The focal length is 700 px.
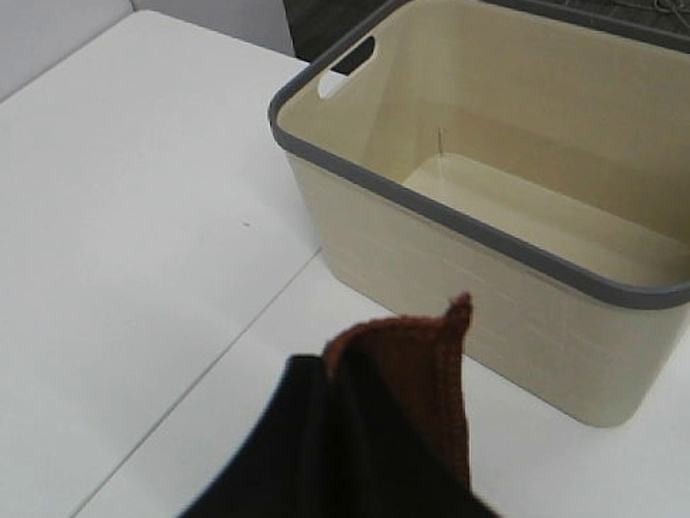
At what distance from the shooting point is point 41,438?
0.653 metres

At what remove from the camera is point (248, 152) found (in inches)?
33.86

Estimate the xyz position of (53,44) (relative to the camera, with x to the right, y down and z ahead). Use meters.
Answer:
(-0.439, -0.322, 1.029)

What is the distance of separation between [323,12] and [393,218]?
1.971 meters

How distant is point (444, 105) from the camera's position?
75.3cm

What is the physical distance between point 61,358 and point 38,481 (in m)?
0.125

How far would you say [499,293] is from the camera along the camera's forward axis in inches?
20.10

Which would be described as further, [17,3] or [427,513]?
[17,3]

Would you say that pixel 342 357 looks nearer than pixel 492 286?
Yes

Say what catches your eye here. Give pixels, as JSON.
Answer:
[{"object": "towel", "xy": [434, 380]}]

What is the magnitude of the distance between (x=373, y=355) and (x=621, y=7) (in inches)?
88.48

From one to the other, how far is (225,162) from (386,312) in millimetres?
308

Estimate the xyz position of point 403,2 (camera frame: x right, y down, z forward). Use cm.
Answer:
(5.7, -24.8, 66.5)

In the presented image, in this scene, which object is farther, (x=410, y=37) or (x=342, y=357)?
(x=410, y=37)

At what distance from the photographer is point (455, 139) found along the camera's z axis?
2.565 ft

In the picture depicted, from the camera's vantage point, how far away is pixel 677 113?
58.4cm

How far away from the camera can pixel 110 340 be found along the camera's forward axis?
0.711 m

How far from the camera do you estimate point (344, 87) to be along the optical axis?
2.118 ft
